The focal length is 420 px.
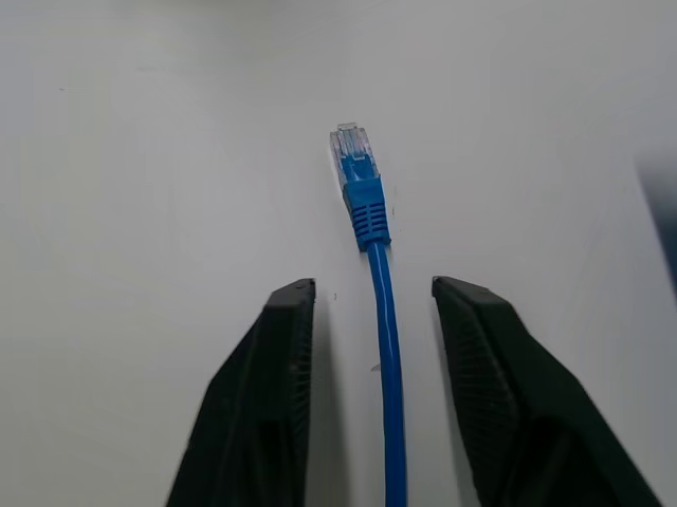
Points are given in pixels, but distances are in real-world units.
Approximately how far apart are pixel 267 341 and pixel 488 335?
38 mm

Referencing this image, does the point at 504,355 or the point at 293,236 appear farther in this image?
the point at 293,236

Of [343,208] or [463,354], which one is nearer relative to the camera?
[463,354]

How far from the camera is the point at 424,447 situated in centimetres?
9.7

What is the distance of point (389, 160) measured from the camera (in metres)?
0.13

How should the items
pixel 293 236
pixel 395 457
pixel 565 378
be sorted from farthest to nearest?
1. pixel 293 236
2. pixel 395 457
3. pixel 565 378

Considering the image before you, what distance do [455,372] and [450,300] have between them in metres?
0.01

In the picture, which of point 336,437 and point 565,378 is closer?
point 565,378

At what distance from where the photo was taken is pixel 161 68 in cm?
15.1

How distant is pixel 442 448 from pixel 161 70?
0.15 m

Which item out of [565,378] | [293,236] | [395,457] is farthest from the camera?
[293,236]

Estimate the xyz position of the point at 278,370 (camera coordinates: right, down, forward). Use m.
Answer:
(-0.009, 0.018, 0.067)

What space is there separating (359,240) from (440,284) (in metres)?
0.03

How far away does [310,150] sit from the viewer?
13.5cm

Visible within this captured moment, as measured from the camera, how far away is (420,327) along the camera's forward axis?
0.11 m

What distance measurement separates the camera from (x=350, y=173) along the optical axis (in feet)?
0.40

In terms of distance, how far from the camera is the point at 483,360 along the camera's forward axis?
70mm

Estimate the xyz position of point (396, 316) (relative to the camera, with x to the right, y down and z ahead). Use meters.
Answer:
(0.017, 0.016, 0.111)

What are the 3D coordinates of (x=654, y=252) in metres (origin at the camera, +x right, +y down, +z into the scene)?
(0.100, -0.001, 0.128)

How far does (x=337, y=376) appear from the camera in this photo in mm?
104

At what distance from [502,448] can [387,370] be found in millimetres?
38

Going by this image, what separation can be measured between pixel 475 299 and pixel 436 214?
0.05 meters

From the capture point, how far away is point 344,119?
5.55 inches
